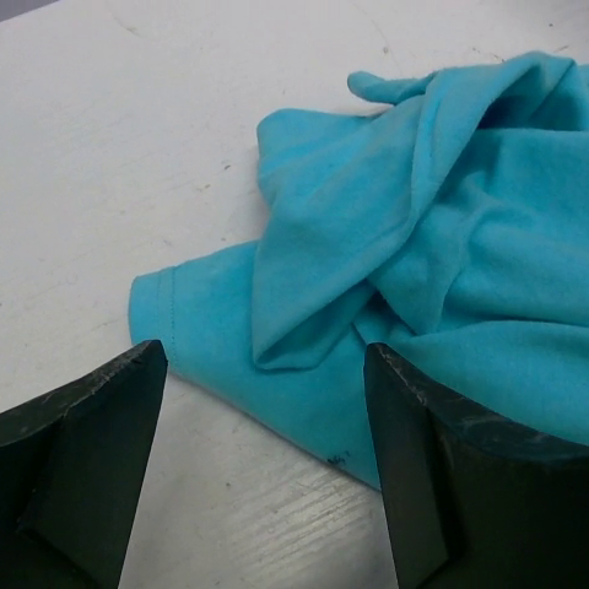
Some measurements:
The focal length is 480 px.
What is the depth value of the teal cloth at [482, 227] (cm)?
13.4cm

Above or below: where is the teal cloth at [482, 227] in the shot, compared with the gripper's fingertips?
Above

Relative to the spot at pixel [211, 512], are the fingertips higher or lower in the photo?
Higher

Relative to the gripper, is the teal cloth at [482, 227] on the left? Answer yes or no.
No

